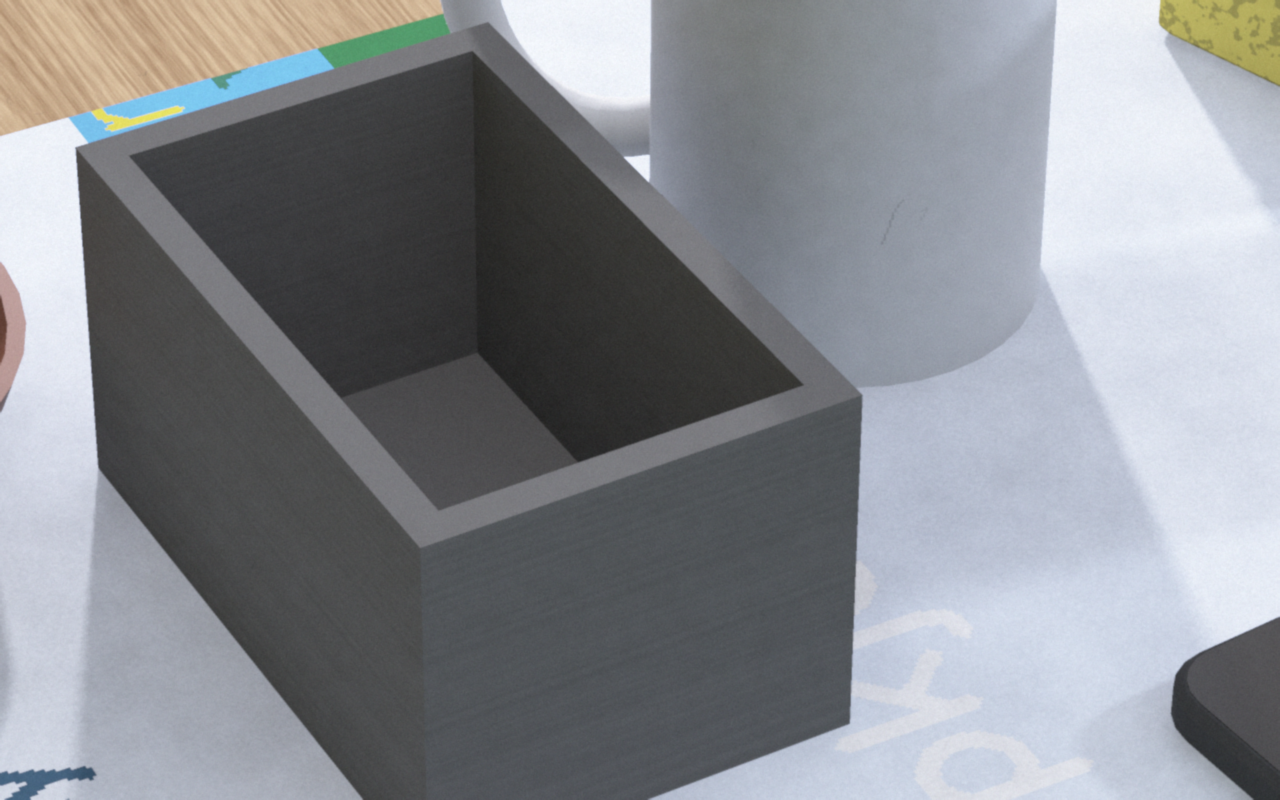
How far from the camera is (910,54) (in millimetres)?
831

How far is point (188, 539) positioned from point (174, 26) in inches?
73.13

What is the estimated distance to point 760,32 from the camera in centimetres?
83.2

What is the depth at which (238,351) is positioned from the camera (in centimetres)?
77.6

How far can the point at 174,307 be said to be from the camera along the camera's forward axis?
0.795m

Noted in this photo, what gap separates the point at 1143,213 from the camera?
91.0cm

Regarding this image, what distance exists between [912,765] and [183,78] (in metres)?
1.861

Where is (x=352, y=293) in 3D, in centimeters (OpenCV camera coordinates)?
(-4.6, -1.7, 85.0)

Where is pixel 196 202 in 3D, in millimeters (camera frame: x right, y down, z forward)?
(-69, -31, 823)

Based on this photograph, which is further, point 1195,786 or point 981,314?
point 981,314

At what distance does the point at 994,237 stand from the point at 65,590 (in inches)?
6.40

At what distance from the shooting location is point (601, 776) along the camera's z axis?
0.779m

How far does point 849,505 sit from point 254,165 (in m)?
0.116

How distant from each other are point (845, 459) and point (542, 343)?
0.091 m

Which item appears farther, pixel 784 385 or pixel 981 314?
pixel 981 314

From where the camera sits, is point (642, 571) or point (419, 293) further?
point (419, 293)

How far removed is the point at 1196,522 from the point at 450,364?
0.412ft

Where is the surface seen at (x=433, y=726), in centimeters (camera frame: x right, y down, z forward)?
(-3.0, 4.7, 75.5)

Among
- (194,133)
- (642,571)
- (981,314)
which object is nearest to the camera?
(642,571)

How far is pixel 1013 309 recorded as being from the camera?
2.880ft

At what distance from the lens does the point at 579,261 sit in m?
0.823

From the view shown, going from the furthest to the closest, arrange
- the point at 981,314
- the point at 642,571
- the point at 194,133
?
the point at 981,314 > the point at 194,133 > the point at 642,571

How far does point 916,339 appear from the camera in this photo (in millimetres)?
866
